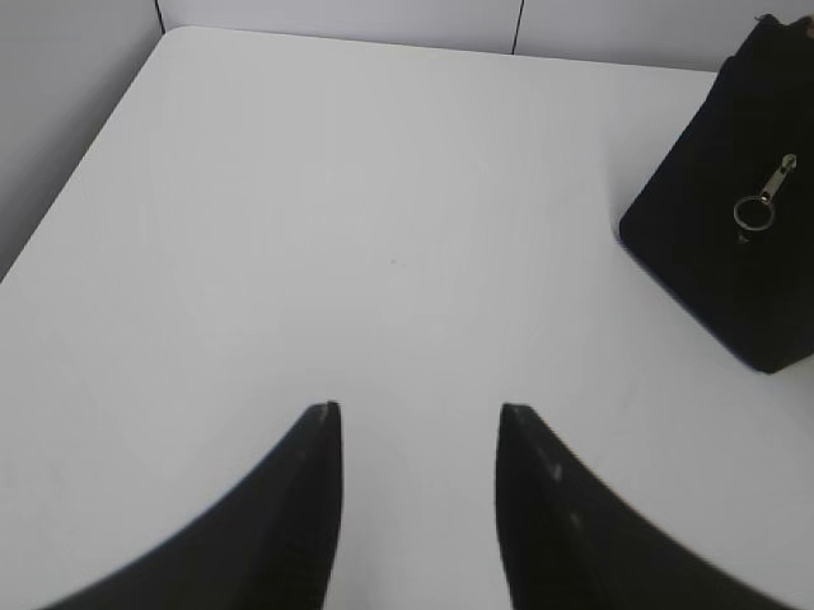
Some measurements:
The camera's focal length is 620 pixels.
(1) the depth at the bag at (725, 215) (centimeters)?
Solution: 41.9 cm
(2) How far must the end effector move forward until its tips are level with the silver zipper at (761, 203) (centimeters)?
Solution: 29.3 cm
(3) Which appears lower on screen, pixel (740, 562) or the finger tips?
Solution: pixel (740, 562)
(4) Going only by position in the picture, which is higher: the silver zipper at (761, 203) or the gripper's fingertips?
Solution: the silver zipper at (761, 203)
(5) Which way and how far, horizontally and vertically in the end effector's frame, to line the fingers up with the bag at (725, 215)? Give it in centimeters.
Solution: right by 20.7 cm, down by 3.5 cm
